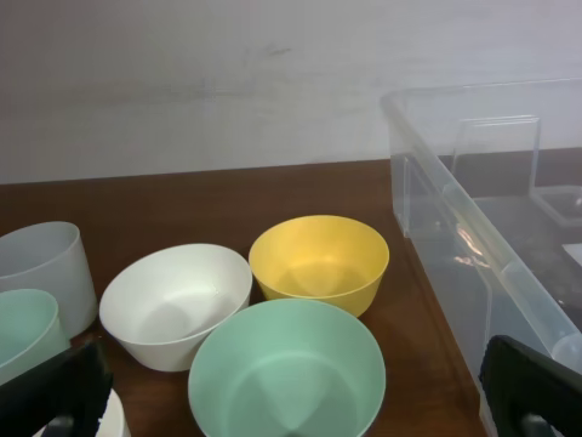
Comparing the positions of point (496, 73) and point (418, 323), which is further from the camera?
point (496, 73)

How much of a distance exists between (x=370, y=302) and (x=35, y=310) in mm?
249

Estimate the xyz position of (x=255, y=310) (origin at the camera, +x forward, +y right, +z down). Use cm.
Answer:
(28.3, -2.6, 6.6)

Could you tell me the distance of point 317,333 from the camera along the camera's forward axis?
0.937ft

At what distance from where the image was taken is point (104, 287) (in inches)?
15.66

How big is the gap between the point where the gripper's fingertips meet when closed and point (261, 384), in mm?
204

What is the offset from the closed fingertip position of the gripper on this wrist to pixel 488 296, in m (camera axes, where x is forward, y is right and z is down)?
(0.127, 0.112, 0.011)

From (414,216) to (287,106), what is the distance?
0.280 metres

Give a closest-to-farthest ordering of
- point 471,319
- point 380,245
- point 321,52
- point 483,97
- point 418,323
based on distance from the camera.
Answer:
point 471,319 < point 418,323 < point 380,245 < point 483,97 < point 321,52

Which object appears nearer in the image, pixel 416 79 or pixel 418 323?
pixel 418 323

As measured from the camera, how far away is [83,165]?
630mm

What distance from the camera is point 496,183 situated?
1.563 feet

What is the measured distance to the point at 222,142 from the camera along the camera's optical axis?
0.607m

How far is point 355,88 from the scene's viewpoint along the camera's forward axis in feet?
1.846

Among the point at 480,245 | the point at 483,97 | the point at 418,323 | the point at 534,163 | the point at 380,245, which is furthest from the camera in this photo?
the point at 534,163

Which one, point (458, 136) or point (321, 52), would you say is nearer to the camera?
point (458, 136)

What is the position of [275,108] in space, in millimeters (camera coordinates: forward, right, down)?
(580, -22, -161)

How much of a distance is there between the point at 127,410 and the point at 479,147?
44.0 centimetres

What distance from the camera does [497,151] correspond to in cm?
45.9

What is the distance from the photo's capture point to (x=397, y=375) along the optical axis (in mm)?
280

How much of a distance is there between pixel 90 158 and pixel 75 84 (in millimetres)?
113

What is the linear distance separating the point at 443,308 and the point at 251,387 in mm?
168

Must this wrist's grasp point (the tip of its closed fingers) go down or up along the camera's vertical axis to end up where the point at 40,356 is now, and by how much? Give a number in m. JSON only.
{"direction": "down", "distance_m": 0.045}

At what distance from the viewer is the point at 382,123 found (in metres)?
0.588

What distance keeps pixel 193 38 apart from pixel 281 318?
418mm

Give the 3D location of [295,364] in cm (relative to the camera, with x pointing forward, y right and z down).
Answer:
(29.0, 0.3, 10.8)

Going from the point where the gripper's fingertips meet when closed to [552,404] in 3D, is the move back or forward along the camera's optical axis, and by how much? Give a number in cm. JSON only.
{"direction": "back", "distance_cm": 2.5}
